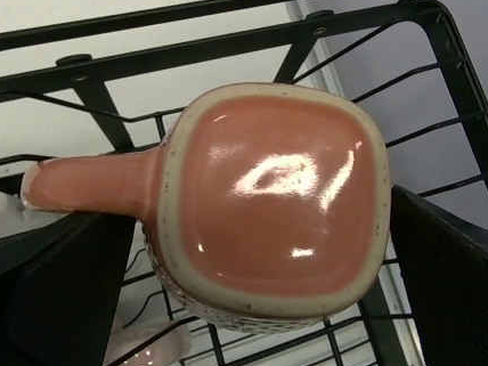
Query: From the camera's view, does the taller basket seen at (173,16) sit to the right or to the left of the salmon mug seen at (275,193)?
Result: left
Query: If the taller basket seen at (173,16) is your reference, is the salmon mug seen at (275,193) up or down in this image?
Result: down
Query: Compared with the salmon mug seen at (275,193), is the taller basket seen at (173,16) farther from the camera or closer to it?
Result: farther
